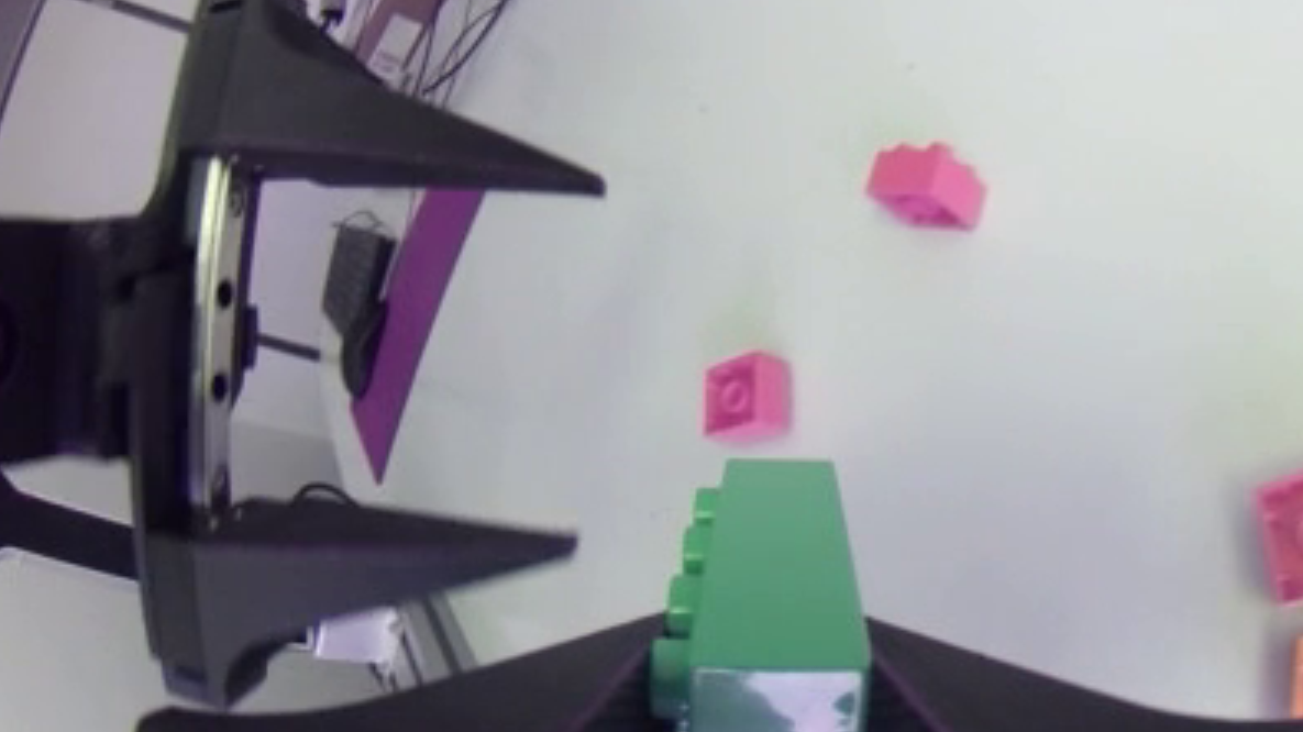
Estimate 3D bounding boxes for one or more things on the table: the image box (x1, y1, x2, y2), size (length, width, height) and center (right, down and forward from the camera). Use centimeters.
1. pink toy brick: [868, 142, 986, 231], [3.0, 2.3, 3.2], [10.0, -6.4, 25.6] cm
2. pink toy brick: [703, 353, 792, 442], [3.3, 3.1, 2.3], [4.3, 1.6, 30.8] cm

